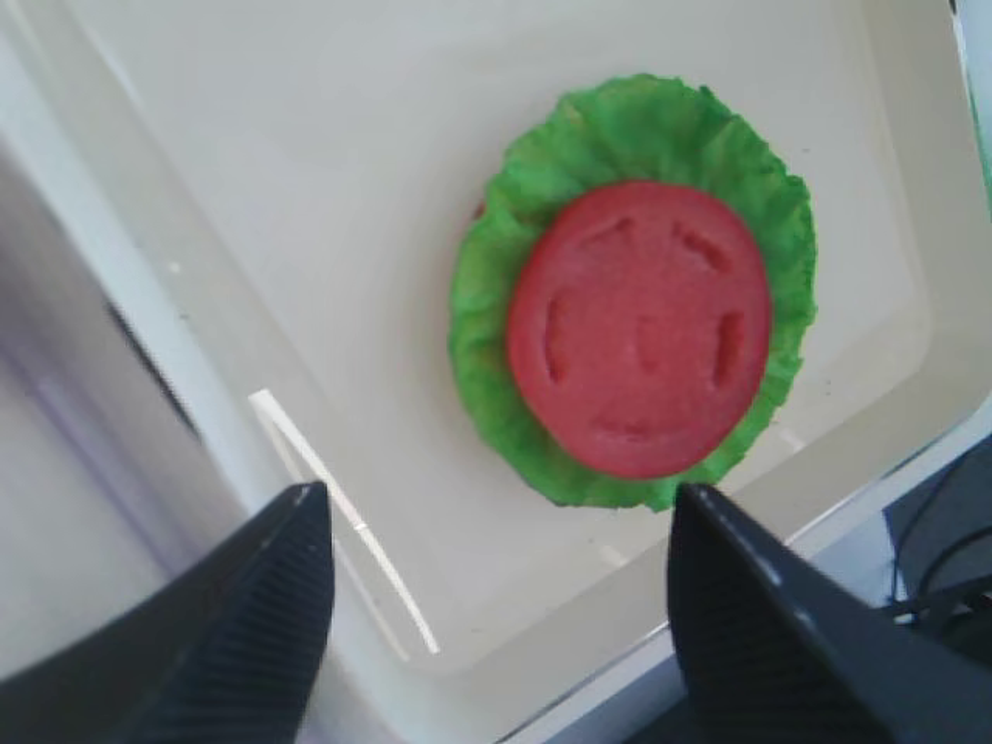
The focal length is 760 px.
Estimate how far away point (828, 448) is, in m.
0.272
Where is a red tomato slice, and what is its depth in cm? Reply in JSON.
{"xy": [639, 332], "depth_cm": 20.2}
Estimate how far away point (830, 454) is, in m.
0.270
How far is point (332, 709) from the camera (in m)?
0.229
